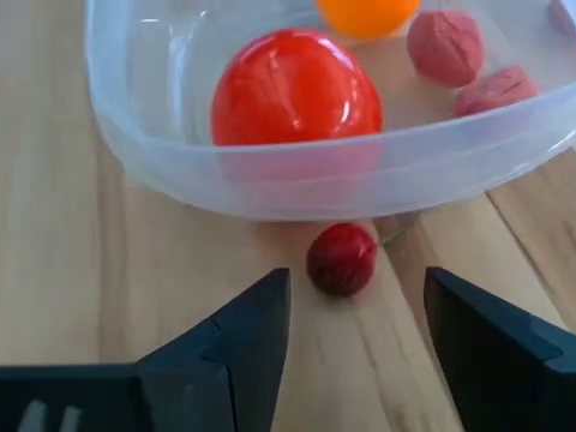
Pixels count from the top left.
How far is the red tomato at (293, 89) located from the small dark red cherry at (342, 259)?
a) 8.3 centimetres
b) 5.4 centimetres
b
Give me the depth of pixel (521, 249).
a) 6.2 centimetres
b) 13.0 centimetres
b
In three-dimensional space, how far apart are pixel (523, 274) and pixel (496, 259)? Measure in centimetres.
1.0 centimetres
